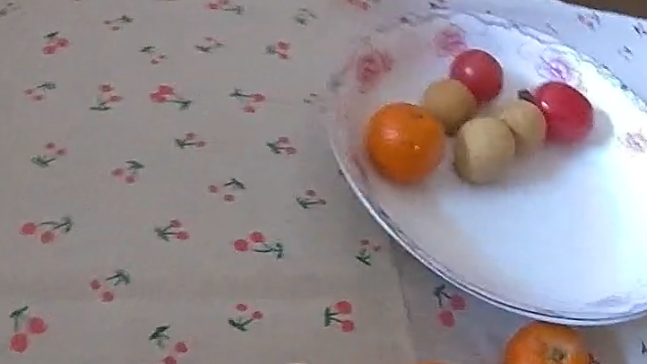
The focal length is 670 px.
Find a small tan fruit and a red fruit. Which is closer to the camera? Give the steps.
Small tan fruit: pixel (482, 143), depth ≈ 29.3 cm
Red fruit: pixel (477, 69), depth ≈ 32.2 cm
Compare the depths: 29.3 < 32.2
Answer: small tan fruit
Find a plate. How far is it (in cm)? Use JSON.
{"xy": [591, 231], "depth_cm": 31.2}
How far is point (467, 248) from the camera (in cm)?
28.3
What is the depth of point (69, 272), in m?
0.224
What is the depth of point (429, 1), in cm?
38.9
